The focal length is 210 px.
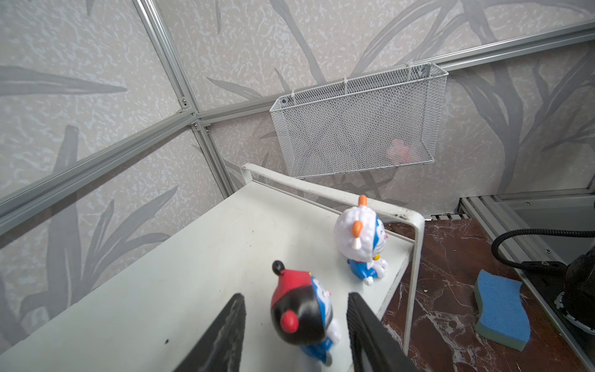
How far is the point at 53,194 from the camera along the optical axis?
0.296m

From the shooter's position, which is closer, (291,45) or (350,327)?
(350,327)

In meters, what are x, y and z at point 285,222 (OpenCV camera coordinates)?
(-0.010, 0.032, 0.194)

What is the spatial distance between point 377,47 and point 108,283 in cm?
57.7

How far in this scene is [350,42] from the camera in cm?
46.7

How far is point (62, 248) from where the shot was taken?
325mm

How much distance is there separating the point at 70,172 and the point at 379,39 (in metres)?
0.611

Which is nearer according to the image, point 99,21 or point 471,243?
point 99,21

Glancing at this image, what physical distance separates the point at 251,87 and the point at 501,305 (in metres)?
0.674

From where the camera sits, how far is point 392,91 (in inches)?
16.31

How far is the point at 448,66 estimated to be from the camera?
434mm

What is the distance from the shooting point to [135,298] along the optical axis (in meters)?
0.162

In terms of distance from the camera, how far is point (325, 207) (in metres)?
0.200

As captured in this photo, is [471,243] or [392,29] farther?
[471,243]

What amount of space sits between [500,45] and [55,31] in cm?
79.6

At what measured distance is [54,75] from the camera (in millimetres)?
333

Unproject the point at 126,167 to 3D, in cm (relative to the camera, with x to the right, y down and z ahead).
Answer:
(-35.0, -3.4, 42.9)

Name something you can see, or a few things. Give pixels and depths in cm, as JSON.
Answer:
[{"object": "shelf", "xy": [193, 273], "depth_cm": 16.9}, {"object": "red-capped toy", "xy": [299, 319], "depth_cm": 8.2}, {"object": "horned white toy", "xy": [357, 238], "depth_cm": 11.0}]
